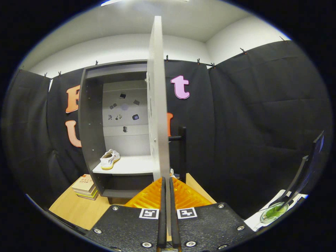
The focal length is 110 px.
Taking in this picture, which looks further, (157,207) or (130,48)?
(130,48)

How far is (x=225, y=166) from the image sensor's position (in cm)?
102.5

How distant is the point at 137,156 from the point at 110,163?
216mm

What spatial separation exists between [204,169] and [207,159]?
129mm

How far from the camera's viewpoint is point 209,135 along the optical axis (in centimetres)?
106.6

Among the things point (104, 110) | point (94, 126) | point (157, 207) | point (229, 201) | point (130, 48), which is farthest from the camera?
point (130, 48)

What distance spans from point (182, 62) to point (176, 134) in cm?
84.9

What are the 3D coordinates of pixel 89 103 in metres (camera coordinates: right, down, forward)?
(-0.425, -0.149, 0.509)

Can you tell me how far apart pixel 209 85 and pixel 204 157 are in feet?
2.798

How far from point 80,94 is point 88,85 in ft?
0.357

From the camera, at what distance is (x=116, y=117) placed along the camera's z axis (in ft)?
2.414

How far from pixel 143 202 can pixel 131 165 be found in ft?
1.727

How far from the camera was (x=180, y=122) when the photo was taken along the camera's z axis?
1.010 meters

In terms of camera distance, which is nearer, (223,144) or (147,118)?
(147,118)

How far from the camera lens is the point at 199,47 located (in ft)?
4.018

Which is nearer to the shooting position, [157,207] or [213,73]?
[157,207]

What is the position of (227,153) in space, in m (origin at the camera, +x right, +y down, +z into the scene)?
(0.613, 0.314, 1.040)

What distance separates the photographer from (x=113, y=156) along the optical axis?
0.564m

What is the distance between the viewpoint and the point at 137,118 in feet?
2.516

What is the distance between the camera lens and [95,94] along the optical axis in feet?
1.933

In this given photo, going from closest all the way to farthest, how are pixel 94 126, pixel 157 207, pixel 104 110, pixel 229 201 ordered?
pixel 157 207 → pixel 94 126 → pixel 104 110 → pixel 229 201

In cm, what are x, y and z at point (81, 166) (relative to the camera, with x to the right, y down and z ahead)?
(-82.2, 43.3, 79.3)

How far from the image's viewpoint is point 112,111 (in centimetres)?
73.0
